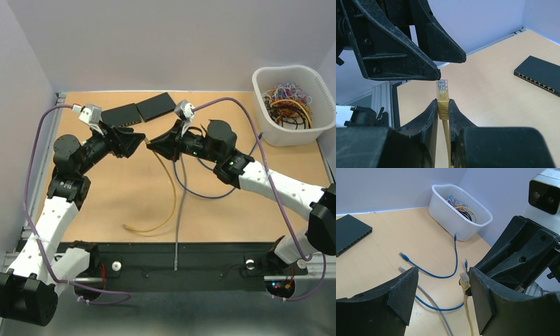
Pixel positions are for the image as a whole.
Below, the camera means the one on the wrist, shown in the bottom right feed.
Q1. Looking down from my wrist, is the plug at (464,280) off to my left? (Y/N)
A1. N.

